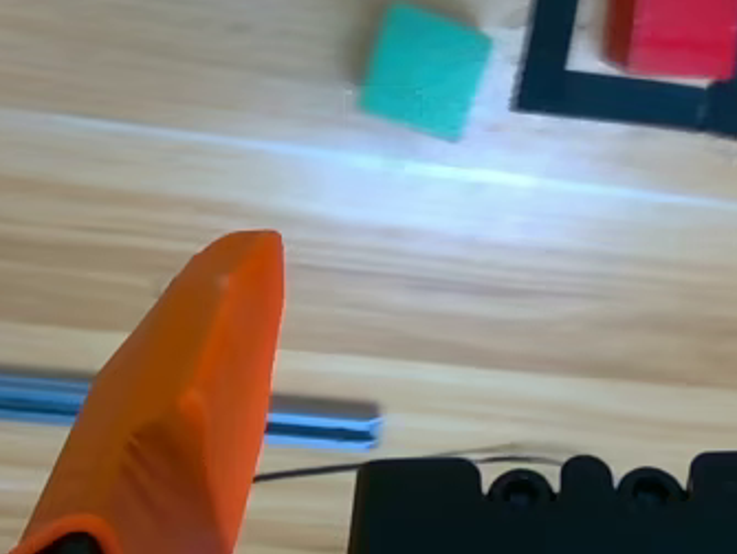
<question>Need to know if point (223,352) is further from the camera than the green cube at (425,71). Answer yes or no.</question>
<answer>no</answer>
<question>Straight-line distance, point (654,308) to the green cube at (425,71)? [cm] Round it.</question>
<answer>about 16 cm</answer>
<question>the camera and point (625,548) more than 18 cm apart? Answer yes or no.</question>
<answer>no</answer>
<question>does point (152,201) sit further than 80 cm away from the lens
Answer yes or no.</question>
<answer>no</answer>
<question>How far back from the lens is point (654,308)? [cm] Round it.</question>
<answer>about 38 cm</answer>
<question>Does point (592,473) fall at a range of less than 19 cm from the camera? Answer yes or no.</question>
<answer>yes</answer>
